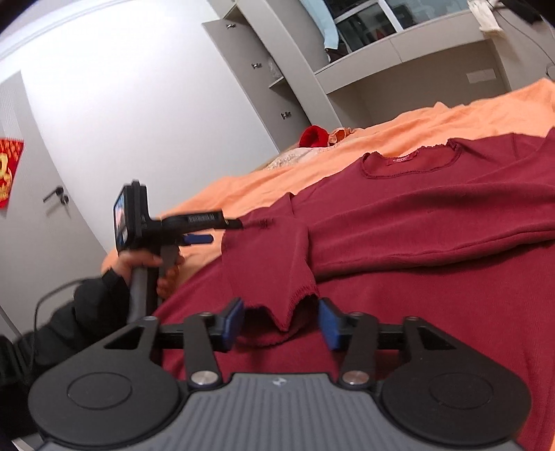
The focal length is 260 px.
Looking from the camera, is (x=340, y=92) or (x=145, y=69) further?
(x=340, y=92)

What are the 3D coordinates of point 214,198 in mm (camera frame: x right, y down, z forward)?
(-215, -136, 811)

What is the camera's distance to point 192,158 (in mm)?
1747

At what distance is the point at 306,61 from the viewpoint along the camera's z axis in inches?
66.02

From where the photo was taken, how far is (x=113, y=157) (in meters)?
1.389

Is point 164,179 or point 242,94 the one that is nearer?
point 164,179

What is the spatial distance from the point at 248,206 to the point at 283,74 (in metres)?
1.822

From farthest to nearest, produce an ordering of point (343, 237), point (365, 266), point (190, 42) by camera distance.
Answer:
point (190, 42)
point (343, 237)
point (365, 266)

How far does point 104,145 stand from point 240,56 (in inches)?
56.83

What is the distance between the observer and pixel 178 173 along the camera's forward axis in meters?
1.691

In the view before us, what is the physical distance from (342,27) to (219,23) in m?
1.192

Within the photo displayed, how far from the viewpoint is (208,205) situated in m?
0.795

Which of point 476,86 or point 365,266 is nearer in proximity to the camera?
point 365,266

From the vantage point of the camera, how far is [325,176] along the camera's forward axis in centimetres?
53.5

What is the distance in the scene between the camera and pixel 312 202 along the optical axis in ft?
1.310

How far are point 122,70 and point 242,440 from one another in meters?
2.173

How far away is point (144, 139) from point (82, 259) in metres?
0.912

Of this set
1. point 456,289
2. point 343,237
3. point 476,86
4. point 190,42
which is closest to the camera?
point 456,289

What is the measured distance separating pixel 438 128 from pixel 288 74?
1875 mm

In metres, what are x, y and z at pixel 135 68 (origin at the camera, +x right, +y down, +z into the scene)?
(-1.103, -1.304, 1.386)

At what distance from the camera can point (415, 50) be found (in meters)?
1.134

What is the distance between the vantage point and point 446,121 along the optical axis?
0.428 m

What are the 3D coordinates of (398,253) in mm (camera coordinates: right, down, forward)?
(90, 10, 183)
